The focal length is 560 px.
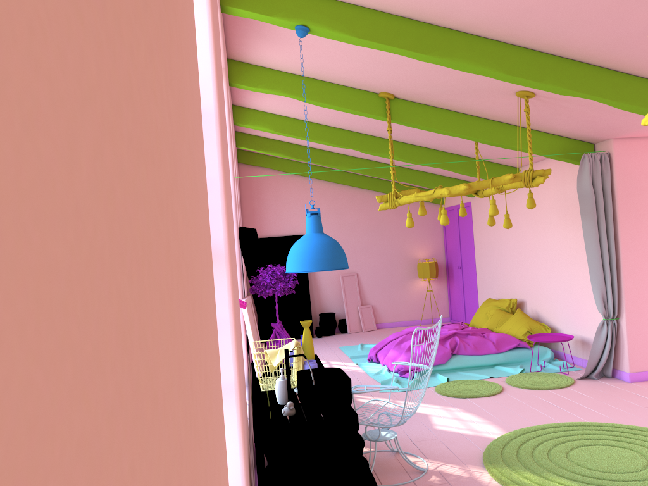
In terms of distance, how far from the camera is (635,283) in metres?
6.74

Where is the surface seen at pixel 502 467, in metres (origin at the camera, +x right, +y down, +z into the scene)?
(1.40, 1.71, 4.38)

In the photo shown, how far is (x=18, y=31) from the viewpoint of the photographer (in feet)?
0.64

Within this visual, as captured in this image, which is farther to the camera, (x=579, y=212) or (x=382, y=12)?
(x=579, y=212)

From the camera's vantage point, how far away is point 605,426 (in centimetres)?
517

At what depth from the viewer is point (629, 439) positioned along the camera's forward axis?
15.7 feet

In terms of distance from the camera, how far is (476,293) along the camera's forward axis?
1107 cm

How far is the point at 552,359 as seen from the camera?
811 cm

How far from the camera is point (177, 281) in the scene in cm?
57

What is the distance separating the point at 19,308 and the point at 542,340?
8.06m

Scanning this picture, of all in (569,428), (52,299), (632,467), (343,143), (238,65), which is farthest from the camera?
(343,143)

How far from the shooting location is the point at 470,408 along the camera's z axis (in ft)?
20.2

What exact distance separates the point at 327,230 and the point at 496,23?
319 inches

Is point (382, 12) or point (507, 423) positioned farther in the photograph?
point (507, 423)

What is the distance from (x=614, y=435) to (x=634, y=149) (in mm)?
3581

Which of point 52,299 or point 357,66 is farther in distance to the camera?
point 357,66

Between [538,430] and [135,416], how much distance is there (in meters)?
5.53

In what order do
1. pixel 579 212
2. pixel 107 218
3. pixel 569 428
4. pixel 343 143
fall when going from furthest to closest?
1. pixel 343 143
2. pixel 579 212
3. pixel 569 428
4. pixel 107 218

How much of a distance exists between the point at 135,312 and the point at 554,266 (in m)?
8.59

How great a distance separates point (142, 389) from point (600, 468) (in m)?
4.74

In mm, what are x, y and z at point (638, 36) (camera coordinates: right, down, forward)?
(2382, -1612, 4246)

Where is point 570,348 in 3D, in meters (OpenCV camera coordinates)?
(3.49, 1.41, 7.94)

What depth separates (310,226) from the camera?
178 inches
